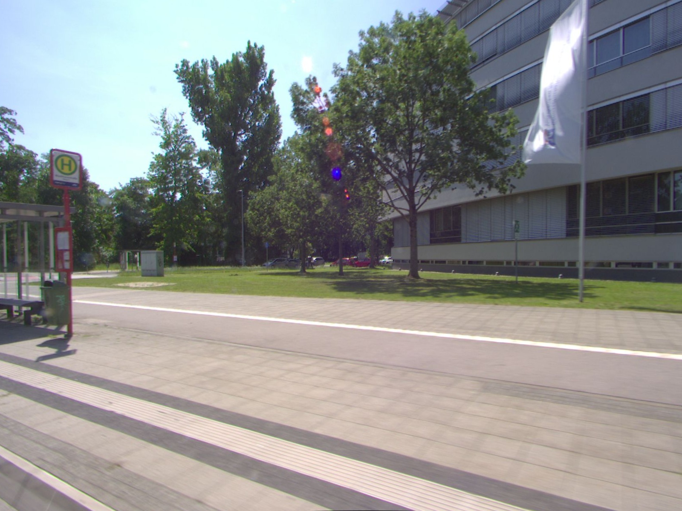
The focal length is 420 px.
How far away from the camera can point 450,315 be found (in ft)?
27.6

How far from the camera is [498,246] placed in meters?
25.9

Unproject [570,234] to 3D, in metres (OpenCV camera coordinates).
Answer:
(12.13, -1.05, 21.54)

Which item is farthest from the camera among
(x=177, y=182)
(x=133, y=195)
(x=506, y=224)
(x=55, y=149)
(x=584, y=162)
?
(x=133, y=195)

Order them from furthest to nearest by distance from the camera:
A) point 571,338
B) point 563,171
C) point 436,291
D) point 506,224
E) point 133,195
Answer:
point 133,195 > point 506,224 > point 563,171 > point 436,291 > point 571,338

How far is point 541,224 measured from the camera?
75.4 ft

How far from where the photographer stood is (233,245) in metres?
66.3

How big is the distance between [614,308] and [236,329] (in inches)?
306

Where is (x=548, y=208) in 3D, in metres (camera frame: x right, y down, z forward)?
(11.47, -2.53, 22.61)

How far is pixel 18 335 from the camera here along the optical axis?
7.64 meters

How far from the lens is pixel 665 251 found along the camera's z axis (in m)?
17.6

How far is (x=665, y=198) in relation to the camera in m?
17.7

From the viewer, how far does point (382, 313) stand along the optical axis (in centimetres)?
888

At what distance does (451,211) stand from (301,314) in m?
23.4

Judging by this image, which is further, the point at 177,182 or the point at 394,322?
the point at 177,182

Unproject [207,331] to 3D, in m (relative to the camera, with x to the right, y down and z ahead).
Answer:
(-2.38, 1.30, 7.60)

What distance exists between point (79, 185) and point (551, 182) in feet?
69.6

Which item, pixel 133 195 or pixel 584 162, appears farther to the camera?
pixel 133 195

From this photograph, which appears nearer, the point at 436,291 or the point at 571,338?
the point at 571,338

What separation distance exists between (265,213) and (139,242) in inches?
1811

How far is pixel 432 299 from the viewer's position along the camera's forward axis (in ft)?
35.0

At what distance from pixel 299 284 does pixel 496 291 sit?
25.4ft

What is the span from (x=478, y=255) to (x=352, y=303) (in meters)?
19.0
